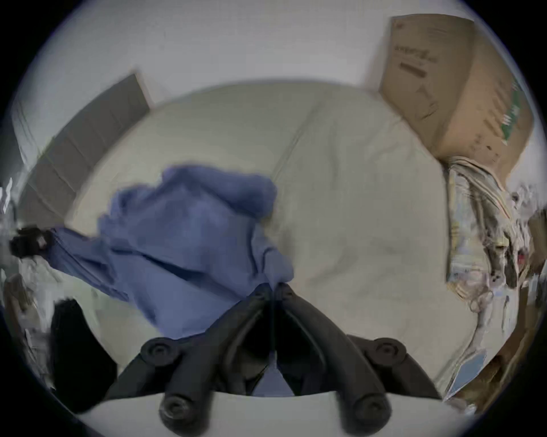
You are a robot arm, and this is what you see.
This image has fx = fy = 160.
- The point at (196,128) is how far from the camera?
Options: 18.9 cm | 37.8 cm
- 37.8 cm
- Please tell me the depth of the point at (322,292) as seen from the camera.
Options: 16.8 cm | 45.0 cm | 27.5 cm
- 16.8 cm
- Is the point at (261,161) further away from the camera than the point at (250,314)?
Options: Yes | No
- Yes
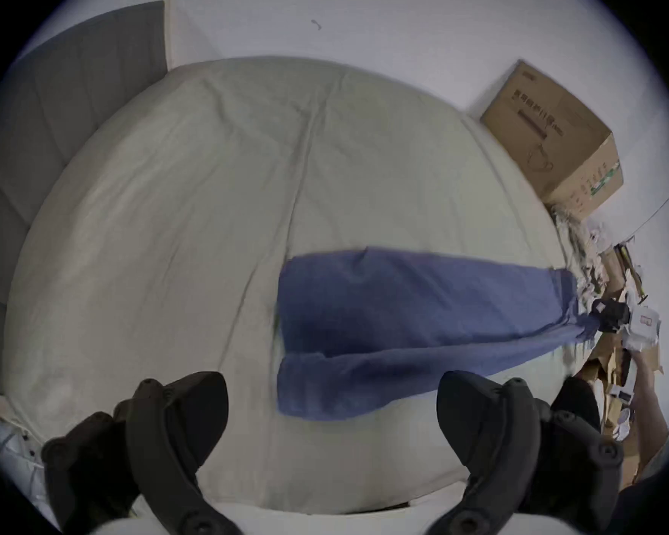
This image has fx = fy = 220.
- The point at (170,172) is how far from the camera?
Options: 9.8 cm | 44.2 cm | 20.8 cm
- 20.8 cm
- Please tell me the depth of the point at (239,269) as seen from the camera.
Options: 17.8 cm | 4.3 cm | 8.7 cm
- 17.8 cm
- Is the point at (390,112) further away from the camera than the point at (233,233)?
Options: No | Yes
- Yes
